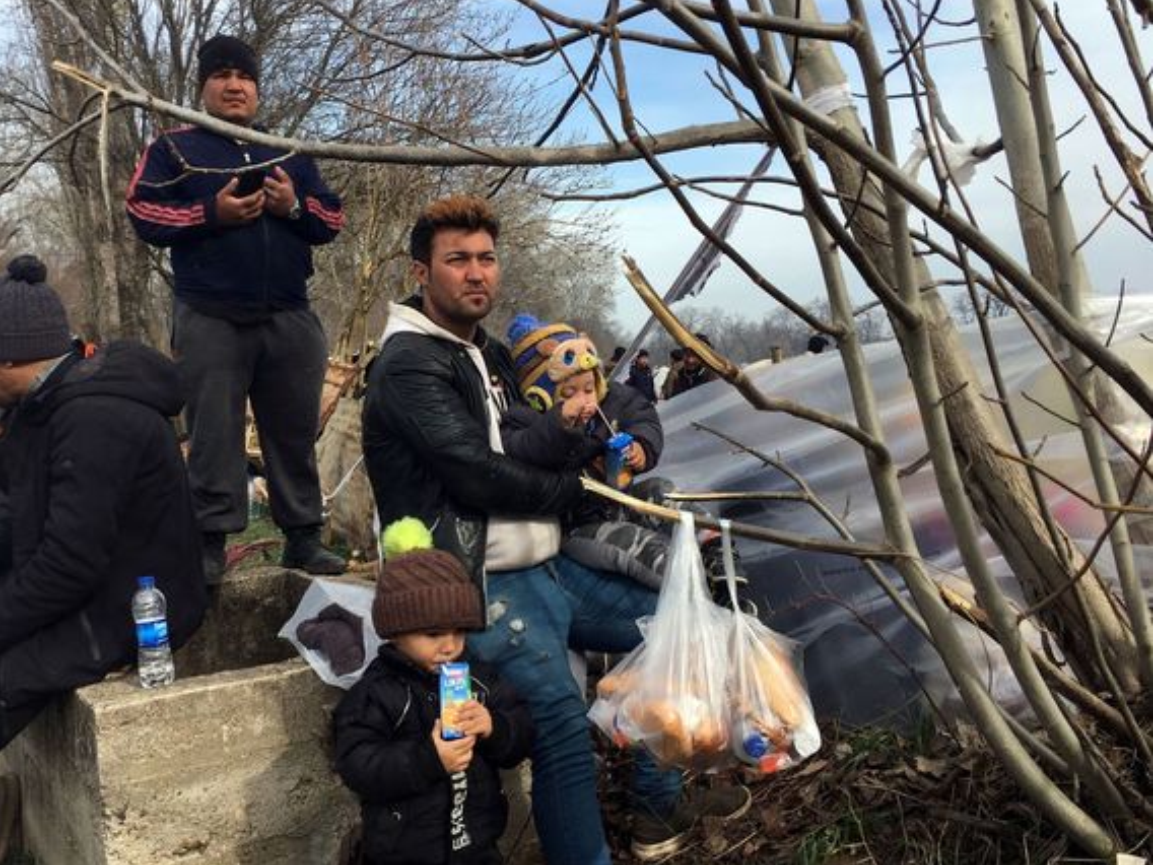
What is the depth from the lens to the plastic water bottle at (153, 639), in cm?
311.9
